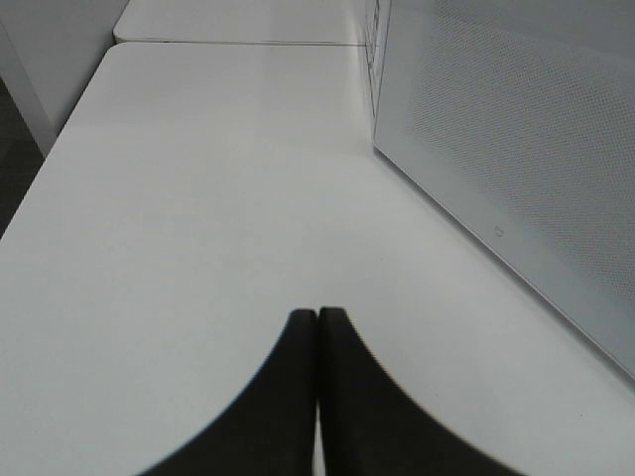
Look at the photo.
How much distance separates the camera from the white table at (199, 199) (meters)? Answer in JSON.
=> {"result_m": 0.50}
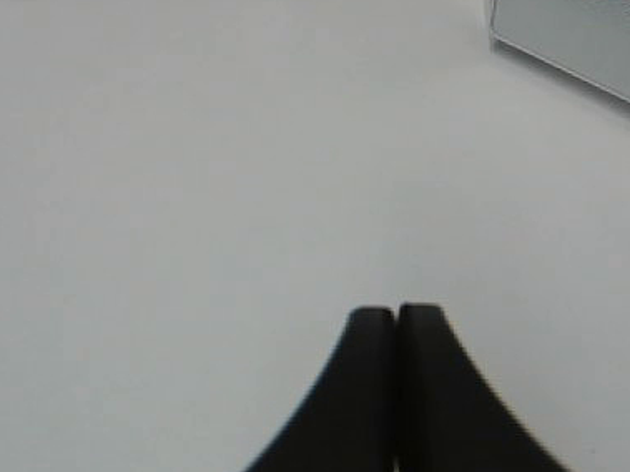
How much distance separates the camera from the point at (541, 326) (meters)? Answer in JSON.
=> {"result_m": 0.40}
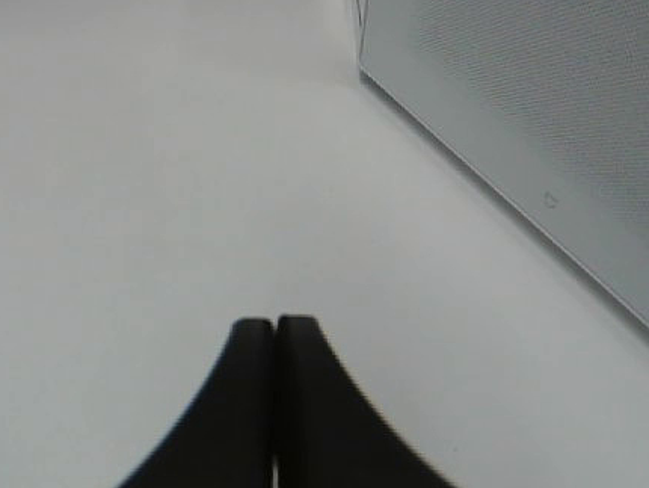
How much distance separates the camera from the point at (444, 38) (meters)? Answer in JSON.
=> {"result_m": 0.45}
